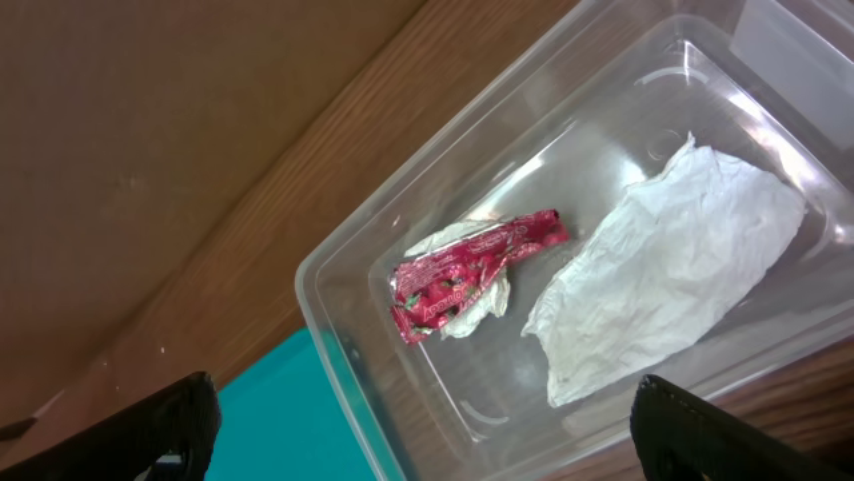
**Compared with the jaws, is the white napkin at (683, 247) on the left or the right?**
Right.

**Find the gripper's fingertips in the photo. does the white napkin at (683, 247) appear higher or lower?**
Higher.

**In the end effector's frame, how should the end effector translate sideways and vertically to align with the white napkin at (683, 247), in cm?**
16.0cm to the right; 4.5cm down.

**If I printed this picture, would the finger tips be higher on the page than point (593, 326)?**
No.

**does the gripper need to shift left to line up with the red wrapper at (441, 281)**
No.

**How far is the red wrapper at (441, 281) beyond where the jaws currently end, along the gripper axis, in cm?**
Around 20.4cm.

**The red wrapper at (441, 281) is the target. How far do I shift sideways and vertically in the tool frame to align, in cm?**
1.2cm to the right; 8.9cm down.

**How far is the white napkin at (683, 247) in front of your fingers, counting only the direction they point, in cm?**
Around 17.0cm.

